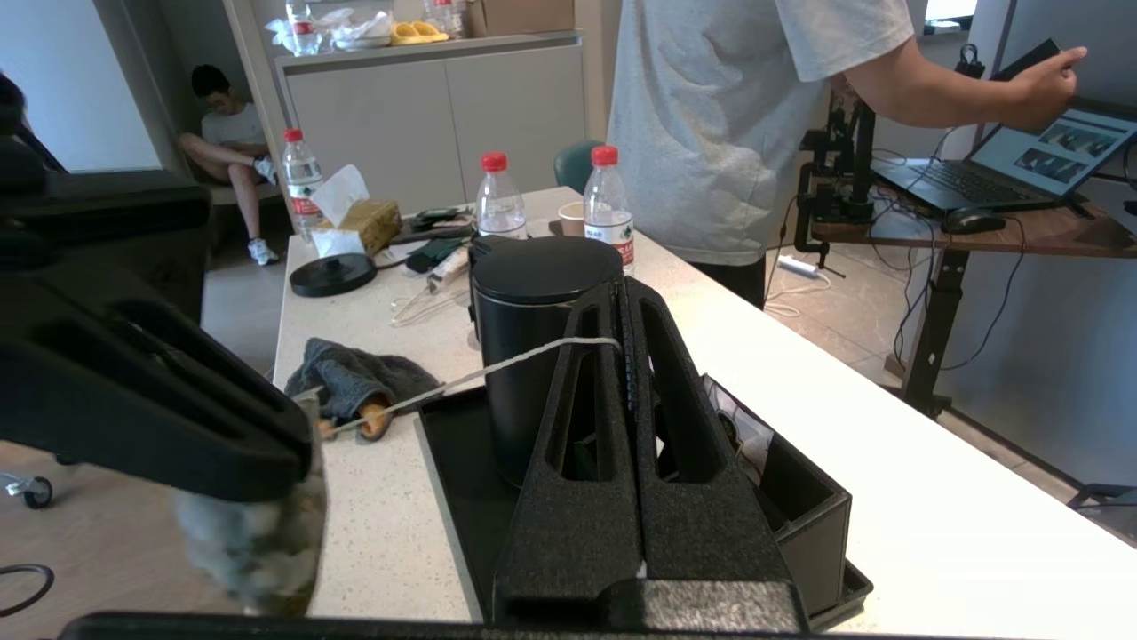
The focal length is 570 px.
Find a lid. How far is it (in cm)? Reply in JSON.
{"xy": [543, 269], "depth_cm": 43.9}
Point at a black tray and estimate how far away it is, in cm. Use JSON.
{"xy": [480, 492], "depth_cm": 49.9}
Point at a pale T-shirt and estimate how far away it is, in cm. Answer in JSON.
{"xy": [724, 60], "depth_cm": 80.3}
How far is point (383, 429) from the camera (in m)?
0.586
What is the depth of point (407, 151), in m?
2.035
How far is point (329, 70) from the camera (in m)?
1.851
